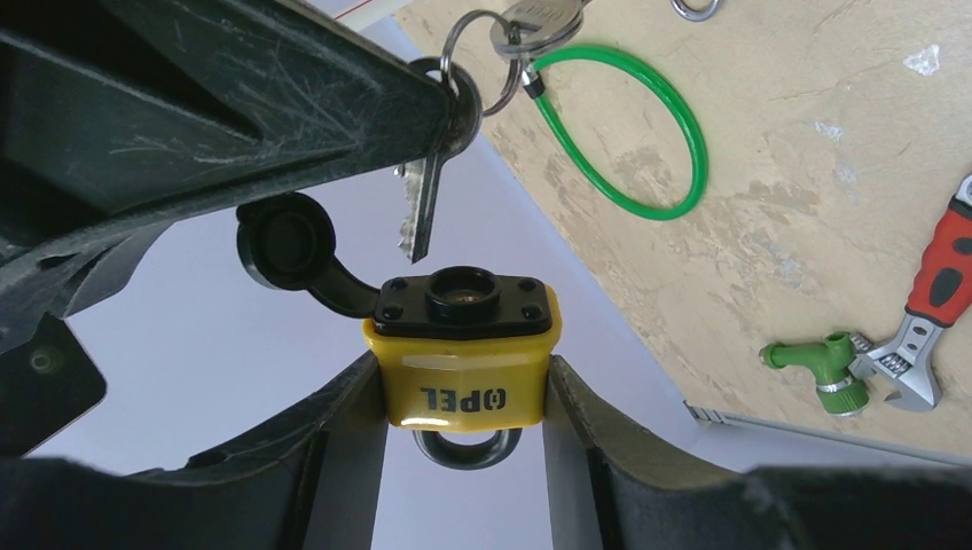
Q: what depth is the green hose fitting near (824, 358) at
A: Measured from the camera, the green hose fitting near (824, 358) is 45.7 cm away.
Q: How far should the jaws open to grab the smaller yellow padlock near (460, 329)?
A: The real-world width of the smaller yellow padlock near (460, 329) is close to 4.4 cm.
Q: Which has the larger distance to the camera, the red-handled wrench near (940, 298) or the small key near (420, 171)?
A: In terms of distance to the camera, between the red-handled wrench near (940, 298) and the small key near (420, 171) the larger belongs to the red-handled wrench.
Q: How far into the scene is the smaller yellow padlock near (460, 329), counting from the camera?
A: Measured from the camera, the smaller yellow padlock near (460, 329) is 11.7 cm away.
